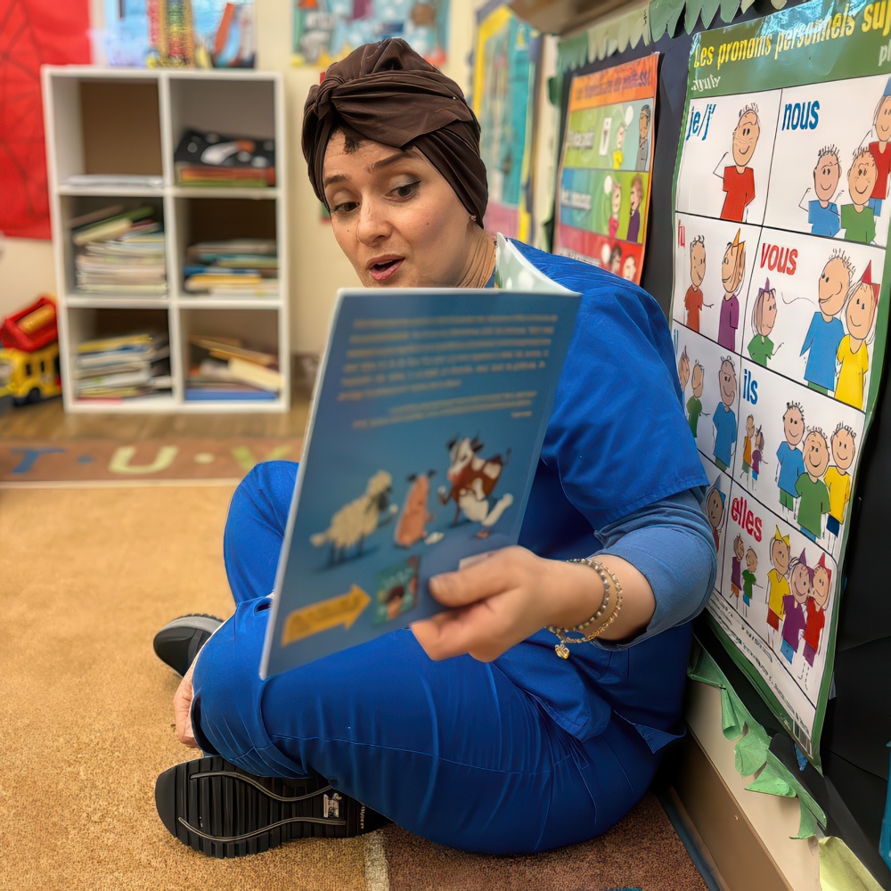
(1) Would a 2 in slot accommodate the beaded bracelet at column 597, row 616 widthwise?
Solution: no
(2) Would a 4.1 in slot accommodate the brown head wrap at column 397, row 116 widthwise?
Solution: no
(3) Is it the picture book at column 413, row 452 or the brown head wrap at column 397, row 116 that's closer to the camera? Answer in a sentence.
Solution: Of the picture book at column 413, row 452 and the brown head wrap at column 397, row 116, the shallower in depth is the picture book.
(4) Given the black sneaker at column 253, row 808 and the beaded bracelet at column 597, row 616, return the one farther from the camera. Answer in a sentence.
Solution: Comparing the beaded bracelet at column 597, row 616 and the black sneaker at column 253, row 808, the more distant object is the black sneaker.
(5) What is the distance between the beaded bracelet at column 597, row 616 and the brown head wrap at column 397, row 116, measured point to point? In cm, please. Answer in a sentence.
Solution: The real-world distance between the beaded bracelet at column 597, row 616 and the brown head wrap at column 397, row 116 is approximately 53.1 cm.
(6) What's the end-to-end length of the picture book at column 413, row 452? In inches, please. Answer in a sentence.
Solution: The physical length of the picture book at column 413, row 452 comes to roughly 13.1 in.
